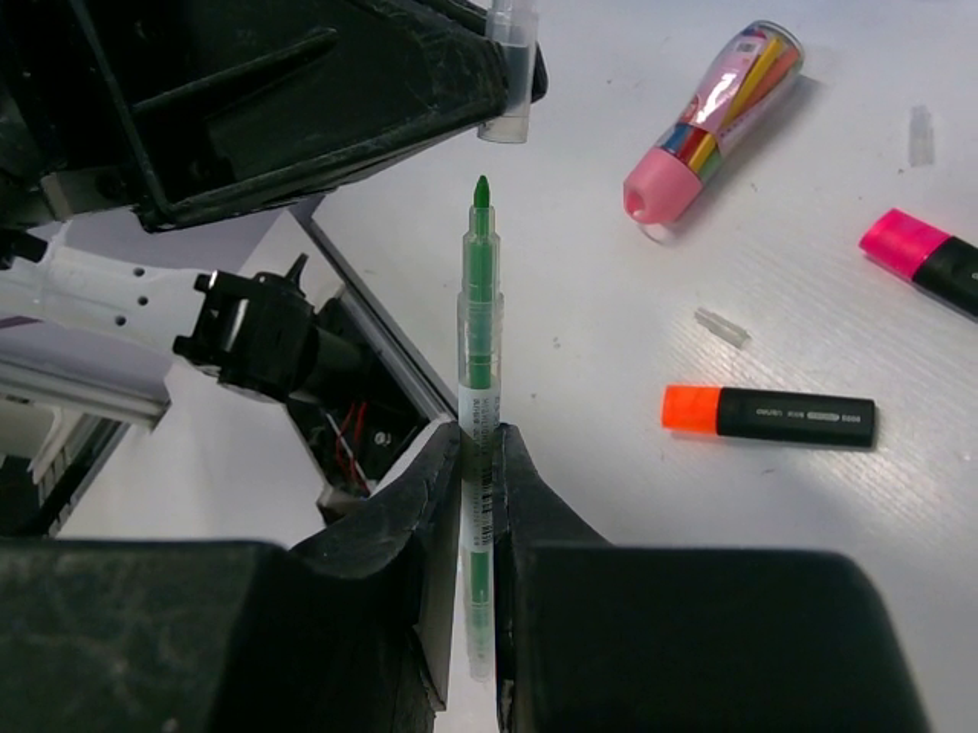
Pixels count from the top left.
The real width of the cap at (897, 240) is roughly 31mm.
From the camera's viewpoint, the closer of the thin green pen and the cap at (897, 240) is the thin green pen.
